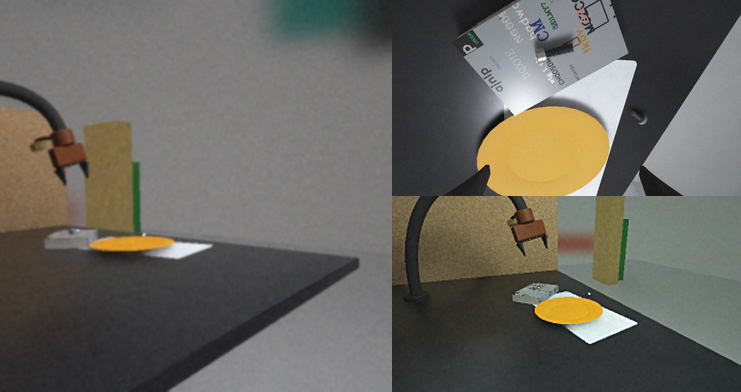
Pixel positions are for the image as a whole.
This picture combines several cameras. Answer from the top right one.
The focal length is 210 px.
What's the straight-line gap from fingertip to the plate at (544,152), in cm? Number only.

26.3

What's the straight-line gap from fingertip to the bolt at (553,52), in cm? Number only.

15.5

